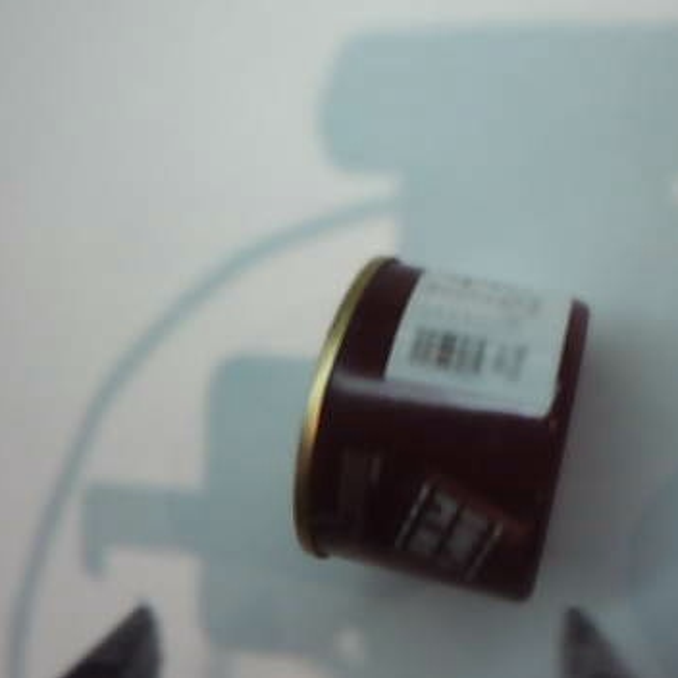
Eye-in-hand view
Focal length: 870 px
Hey, how wide's the can seen at (440,399) in millimetres? Just the number.
37
